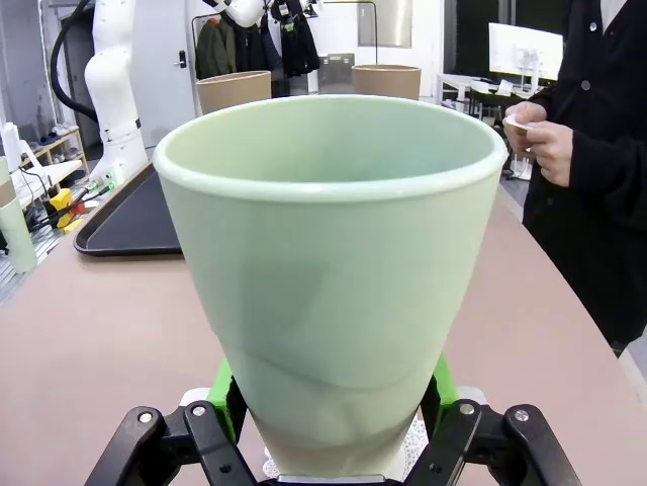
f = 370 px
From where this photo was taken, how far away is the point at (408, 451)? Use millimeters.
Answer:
The point at (408, 451) sits about 180 millimeters away.
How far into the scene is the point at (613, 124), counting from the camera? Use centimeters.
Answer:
The depth is 36.9 centimeters.
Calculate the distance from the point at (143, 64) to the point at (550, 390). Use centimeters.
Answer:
Roughly 461.3 centimeters in a straight line.
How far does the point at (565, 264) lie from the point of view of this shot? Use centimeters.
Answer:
Its depth is about 51.0 centimeters.
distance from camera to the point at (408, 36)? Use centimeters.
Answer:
Looks like 352.8 centimeters.
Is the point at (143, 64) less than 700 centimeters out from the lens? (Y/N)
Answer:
Y
